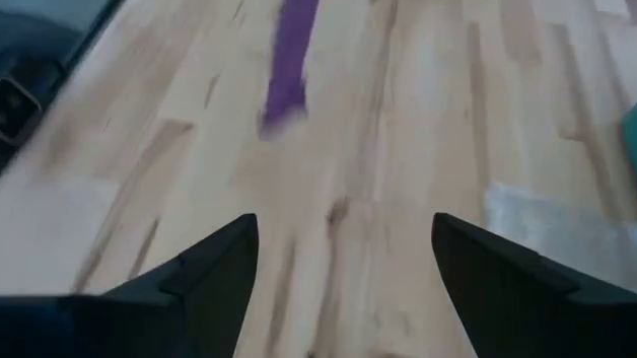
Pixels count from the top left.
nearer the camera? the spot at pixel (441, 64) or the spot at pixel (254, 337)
the spot at pixel (254, 337)
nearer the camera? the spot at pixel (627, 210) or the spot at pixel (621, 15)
the spot at pixel (627, 210)
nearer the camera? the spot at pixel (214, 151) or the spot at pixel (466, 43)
the spot at pixel (214, 151)
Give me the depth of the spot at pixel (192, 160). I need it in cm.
about 28.9 cm
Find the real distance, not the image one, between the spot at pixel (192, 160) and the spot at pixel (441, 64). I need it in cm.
about 28.4 cm
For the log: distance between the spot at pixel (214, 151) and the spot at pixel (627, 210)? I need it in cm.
about 37.9 cm
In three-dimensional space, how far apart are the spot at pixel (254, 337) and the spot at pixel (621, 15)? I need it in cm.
about 58.0 cm
